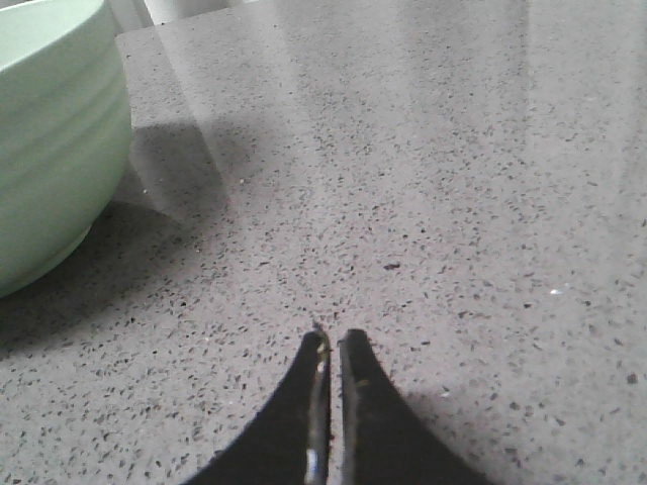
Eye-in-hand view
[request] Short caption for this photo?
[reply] Green bowl on a speckled countertop
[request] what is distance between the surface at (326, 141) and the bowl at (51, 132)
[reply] The distance is about 14.1 centimeters.
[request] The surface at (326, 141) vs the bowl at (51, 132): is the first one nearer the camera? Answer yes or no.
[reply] No.
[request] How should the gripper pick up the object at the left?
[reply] Pinch its rim gently
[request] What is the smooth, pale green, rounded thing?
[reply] Probably a bowl
